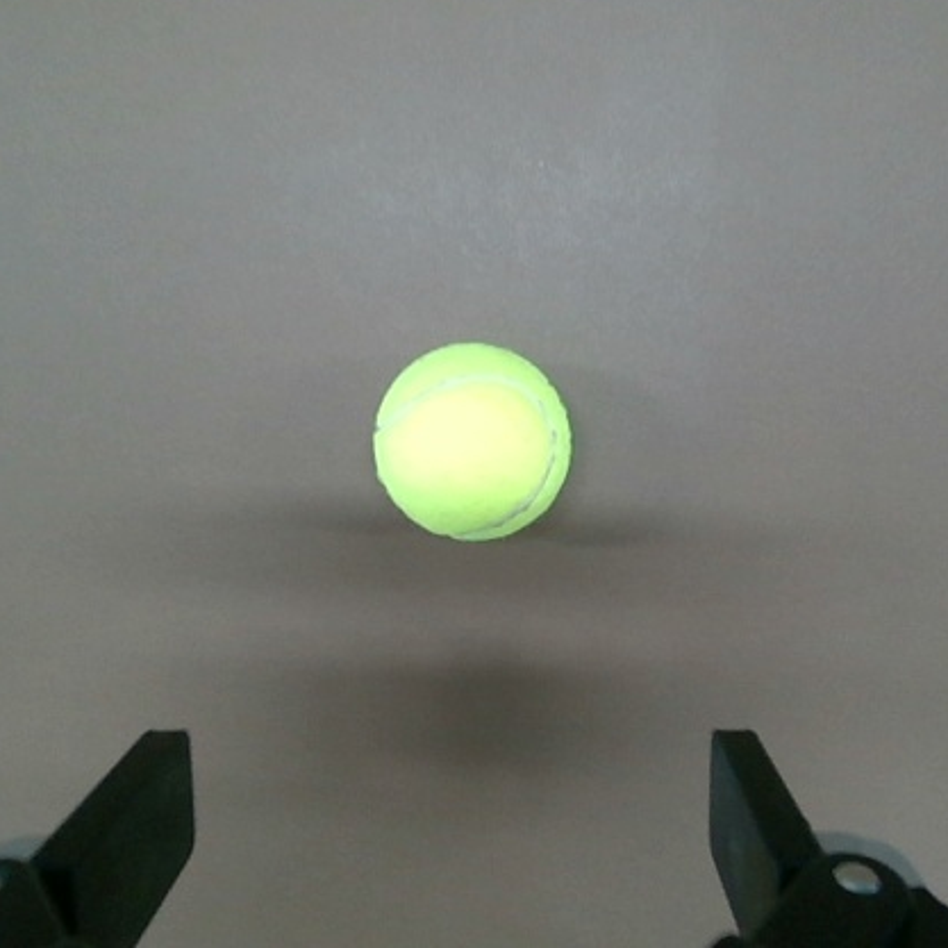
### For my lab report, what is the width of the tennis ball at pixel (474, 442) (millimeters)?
64 mm, roughly.

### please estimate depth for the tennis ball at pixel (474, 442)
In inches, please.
Approximately 11.0 in.

